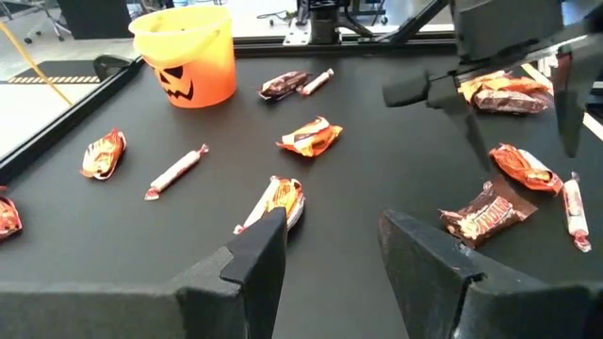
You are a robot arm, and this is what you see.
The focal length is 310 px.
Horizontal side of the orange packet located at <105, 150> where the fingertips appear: right
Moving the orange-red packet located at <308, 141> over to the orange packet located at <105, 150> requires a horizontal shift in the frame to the left.
